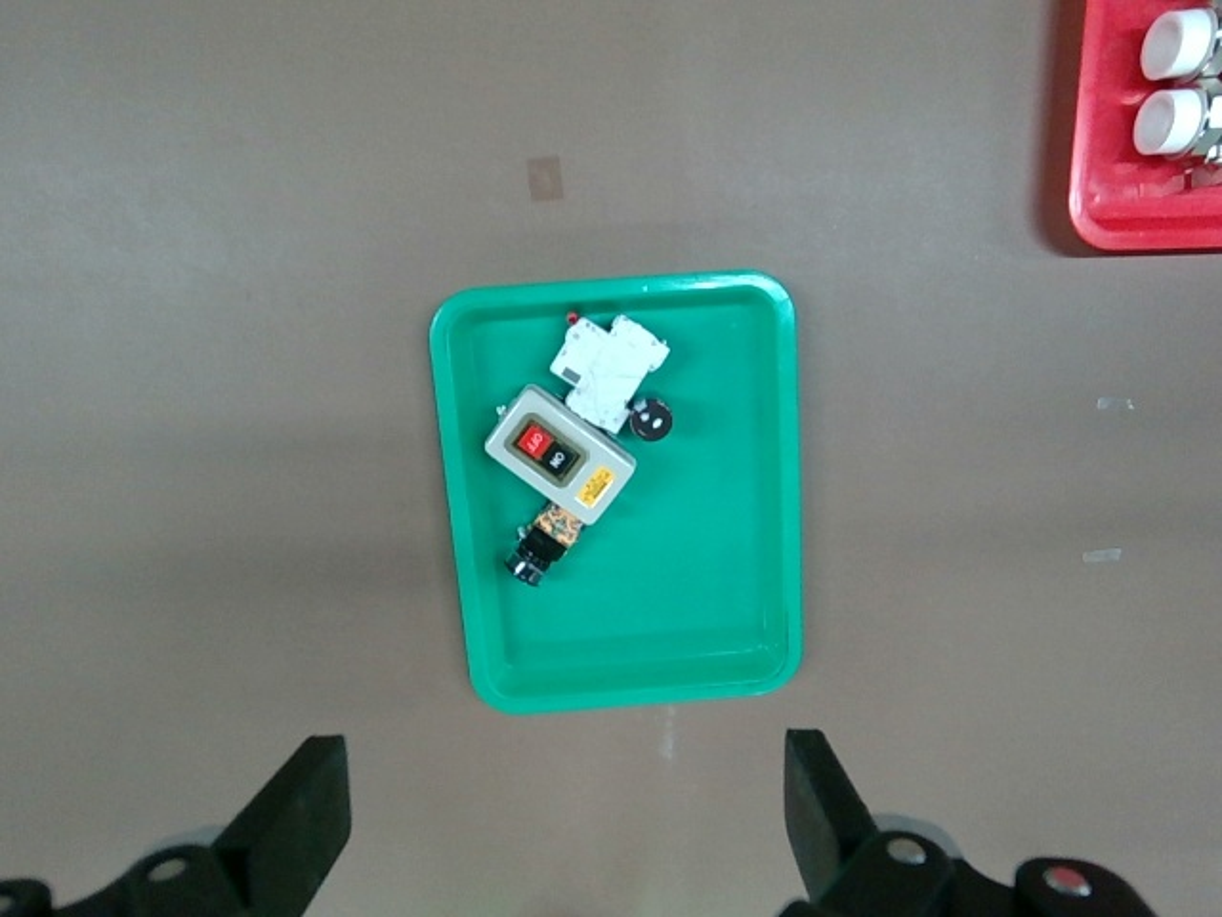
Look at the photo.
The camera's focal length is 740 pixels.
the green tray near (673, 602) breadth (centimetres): 26.2
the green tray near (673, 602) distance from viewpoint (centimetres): 60.4
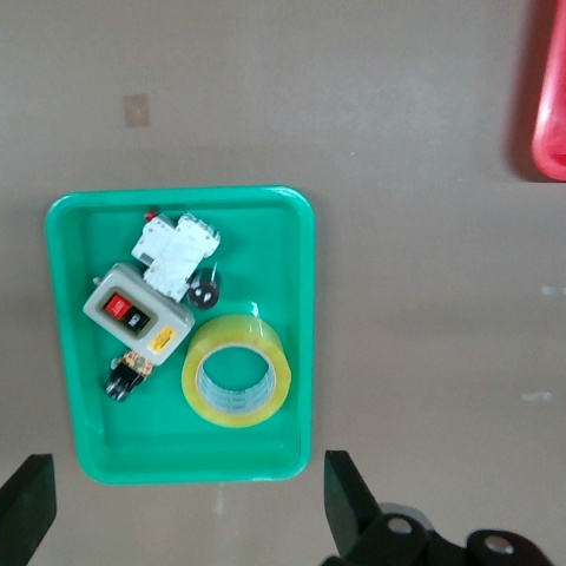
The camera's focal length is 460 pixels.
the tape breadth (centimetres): 10.7
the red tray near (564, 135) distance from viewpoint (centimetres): 43.7
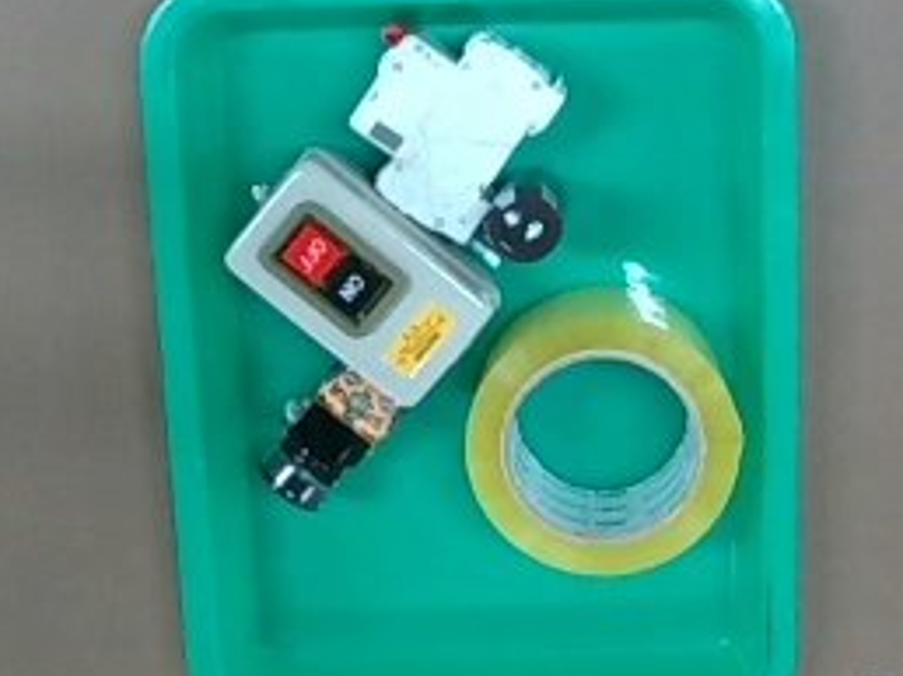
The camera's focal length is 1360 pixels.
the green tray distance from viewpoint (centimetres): 61.0
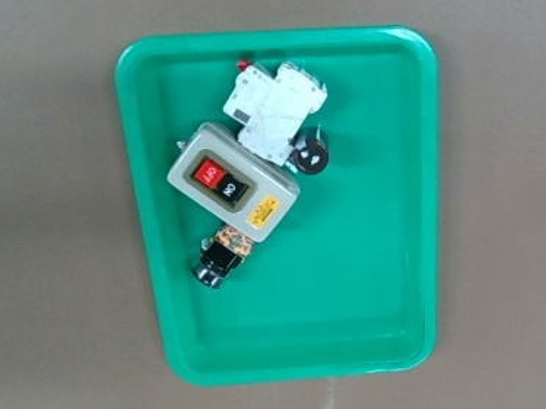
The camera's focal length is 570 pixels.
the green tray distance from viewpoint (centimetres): 56.9
